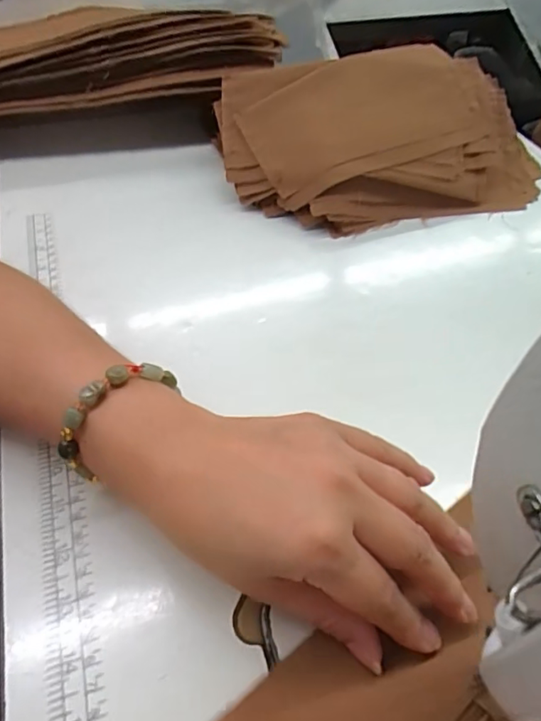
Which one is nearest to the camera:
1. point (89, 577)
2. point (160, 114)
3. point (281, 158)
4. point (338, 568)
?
point (338, 568)

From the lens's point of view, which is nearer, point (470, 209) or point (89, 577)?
point (89, 577)

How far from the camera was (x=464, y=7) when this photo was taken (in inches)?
35.62

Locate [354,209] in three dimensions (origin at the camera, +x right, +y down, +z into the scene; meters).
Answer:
(0.069, -0.126, 0.441)

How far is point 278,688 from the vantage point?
22.5cm

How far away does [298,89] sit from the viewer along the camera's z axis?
1.476 ft

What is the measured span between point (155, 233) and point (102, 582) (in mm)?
304

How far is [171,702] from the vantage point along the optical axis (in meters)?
0.22

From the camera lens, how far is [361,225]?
17.68 inches

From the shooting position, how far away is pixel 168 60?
485 mm

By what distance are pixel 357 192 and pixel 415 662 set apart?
0.34 m

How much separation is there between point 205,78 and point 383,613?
0.47 m

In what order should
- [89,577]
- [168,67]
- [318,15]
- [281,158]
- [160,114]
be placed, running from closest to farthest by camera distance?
[89,577] → [281,158] → [168,67] → [160,114] → [318,15]

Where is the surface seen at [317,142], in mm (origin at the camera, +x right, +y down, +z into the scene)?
(38, -180, 436)

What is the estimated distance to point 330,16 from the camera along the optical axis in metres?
0.80

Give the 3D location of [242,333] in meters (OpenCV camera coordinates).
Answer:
(-0.027, -0.026, 0.496)

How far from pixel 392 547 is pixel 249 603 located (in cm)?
8.0

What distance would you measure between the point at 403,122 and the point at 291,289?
16.8 cm

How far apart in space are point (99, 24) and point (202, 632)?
52.2 centimetres

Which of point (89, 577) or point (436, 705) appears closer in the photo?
point (436, 705)

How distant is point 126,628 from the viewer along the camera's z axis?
0.780ft

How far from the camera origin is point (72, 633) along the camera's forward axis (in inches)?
9.26

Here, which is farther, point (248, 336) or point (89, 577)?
point (248, 336)
